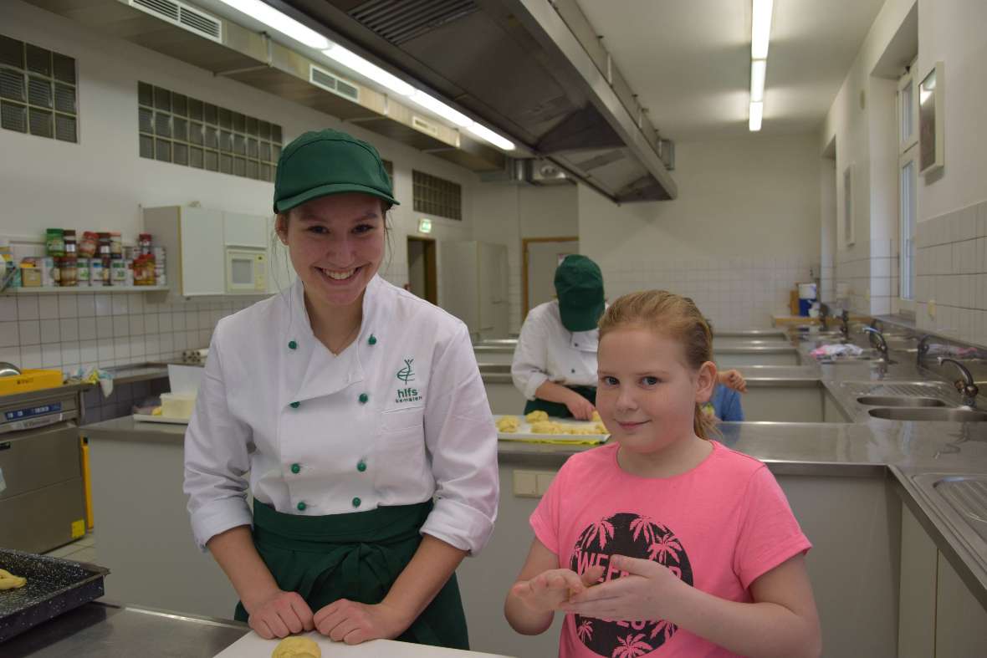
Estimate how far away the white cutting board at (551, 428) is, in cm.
238.4
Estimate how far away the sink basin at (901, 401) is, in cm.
310.0
